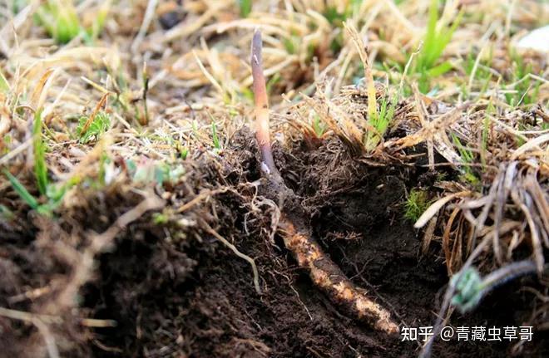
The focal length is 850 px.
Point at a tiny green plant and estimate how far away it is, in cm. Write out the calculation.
Location: (485, 284)
Edge pixels: (452, 297), (533, 262)
Apparent size = √((533 − 452)² + (297 − 262)²) = 88 px
Physical size ≈ 2.2 cm
Distance = focal length × physical size / apparent size = 850 × 2.2 / 88 = 21.3 cm
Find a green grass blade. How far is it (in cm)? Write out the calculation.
Location: (39, 154)
Edge pixels: (37, 110), (42, 194)
Apparent size = √((42 − 37)² + (194 − 110)²) = 84 px
Physical size ≈ 2.2 cm
Distance = focal length × physical size / apparent size = 850 × 2.2 / 84 = 22.3 cm
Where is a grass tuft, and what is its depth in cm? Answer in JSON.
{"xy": [416, 204], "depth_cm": 24.6}
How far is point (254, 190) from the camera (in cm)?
24.4
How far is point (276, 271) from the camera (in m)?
0.240
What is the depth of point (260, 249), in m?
0.240
